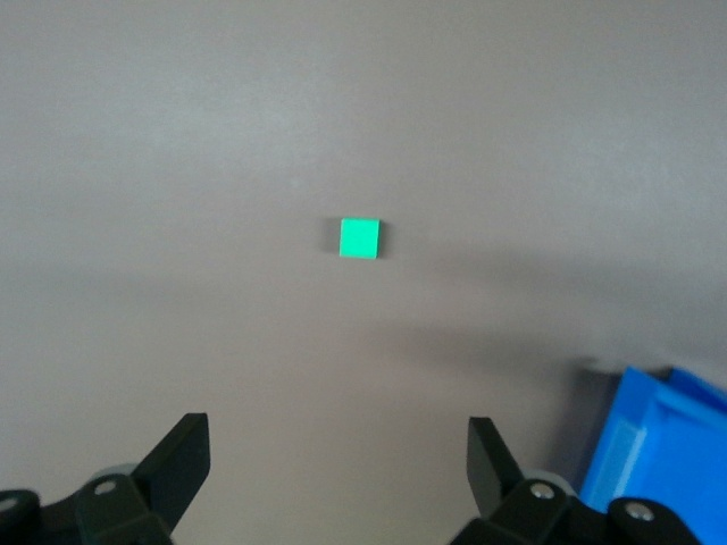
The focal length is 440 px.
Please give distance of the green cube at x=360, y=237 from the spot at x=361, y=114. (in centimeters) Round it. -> around 11 centimetres
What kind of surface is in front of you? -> A plain, smooth grey surface
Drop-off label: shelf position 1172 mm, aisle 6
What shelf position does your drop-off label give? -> The label gives a shelf position of 1172 mm.
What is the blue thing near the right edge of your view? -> It looks like a blue plastic container or bin, only partly in view.
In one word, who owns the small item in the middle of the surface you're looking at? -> Unknown
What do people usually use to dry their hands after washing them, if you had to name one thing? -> A towel
